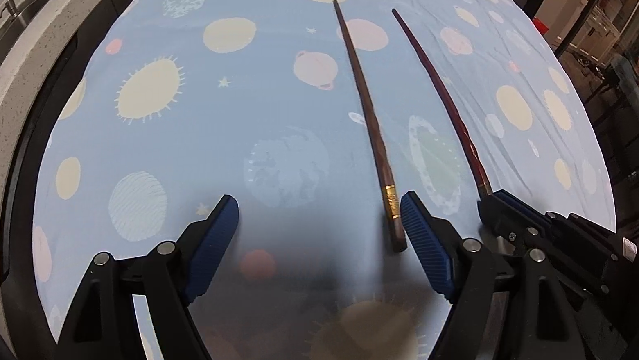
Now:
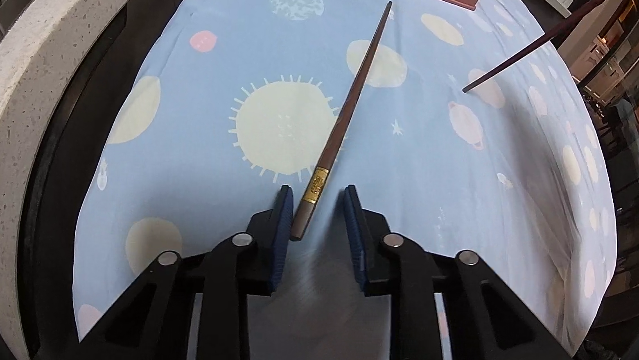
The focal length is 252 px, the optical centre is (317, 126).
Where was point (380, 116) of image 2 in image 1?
[215, 73]
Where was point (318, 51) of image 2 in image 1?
[184, 36]
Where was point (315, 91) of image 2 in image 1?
[171, 64]
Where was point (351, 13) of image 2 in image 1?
[225, 0]
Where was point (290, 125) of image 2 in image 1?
[149, 90]
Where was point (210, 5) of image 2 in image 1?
[126, 21]
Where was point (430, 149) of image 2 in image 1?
[256, 92]
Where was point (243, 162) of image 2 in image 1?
[118, 118]
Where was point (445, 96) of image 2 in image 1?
[294, 47]
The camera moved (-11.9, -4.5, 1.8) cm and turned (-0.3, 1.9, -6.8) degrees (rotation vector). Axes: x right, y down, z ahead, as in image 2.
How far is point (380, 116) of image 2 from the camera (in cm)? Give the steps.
Match in image 1: (215, 73)
Lens distortion: too large to triangulate
Depth: about 15.9 cm
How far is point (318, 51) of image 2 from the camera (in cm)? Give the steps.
Match in image 1: (184, 36)
Lens distortion: too large to triangulate
Depth: about 17.7 cm
